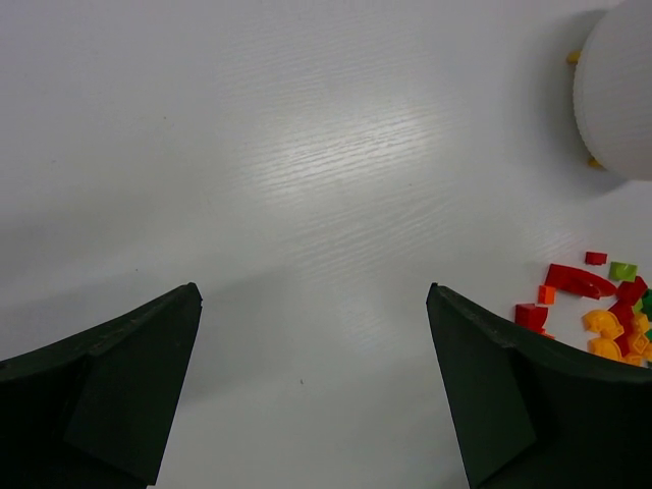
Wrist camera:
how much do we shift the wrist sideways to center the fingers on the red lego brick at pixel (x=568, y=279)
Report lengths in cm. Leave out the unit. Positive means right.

+20.6

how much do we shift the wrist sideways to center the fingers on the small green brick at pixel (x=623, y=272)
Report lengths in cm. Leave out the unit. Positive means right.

+27.3

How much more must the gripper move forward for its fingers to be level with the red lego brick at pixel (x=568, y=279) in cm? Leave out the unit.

10.6

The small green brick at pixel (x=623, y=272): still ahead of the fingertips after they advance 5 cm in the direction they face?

yes

